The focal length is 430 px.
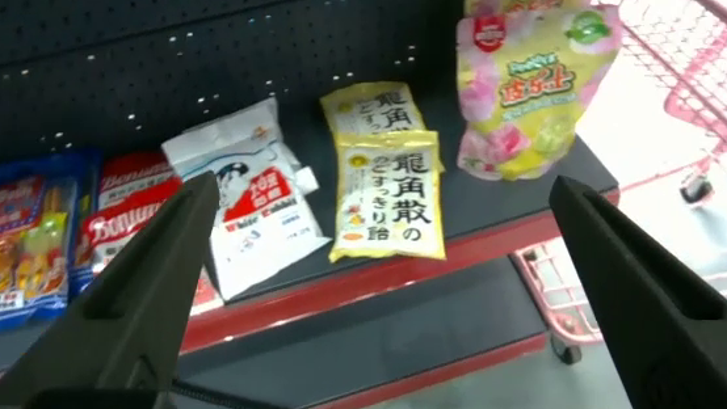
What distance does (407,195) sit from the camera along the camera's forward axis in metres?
0.528

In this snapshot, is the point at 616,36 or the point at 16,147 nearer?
the point at 616,36

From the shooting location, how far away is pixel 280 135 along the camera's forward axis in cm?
59.6

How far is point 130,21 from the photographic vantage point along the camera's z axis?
500 mm

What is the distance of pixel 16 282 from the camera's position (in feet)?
1.552

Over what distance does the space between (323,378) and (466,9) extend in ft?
2.196

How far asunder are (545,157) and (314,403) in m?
0.588

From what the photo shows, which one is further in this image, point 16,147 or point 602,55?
point 16,147

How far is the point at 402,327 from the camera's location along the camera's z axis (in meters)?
0.863

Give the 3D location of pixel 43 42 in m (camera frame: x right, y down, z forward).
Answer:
(-0.367, -0.186, 0.489)

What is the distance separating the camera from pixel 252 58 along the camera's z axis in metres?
0.579

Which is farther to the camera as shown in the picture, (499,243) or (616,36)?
(499,243)

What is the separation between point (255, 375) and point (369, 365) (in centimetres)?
22.0

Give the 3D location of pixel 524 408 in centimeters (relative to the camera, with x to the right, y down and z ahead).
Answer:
(33.4, 42.5, 89.8)

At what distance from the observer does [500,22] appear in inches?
17.81

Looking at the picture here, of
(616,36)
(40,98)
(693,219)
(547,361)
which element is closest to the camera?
(616,36)

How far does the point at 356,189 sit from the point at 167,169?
260 millimetres

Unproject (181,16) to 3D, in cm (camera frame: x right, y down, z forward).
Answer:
(-21.7, -22.4, 51.2)

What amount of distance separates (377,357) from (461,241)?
40.7 centimetres

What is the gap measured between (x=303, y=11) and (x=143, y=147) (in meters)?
0.306

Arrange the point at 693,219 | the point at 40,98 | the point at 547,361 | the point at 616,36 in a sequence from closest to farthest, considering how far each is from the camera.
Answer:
the point at 616,36, the point at 40,98, the point at 547,361, the point at 693,219

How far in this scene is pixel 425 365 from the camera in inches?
32.33

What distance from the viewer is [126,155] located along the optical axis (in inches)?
24.55
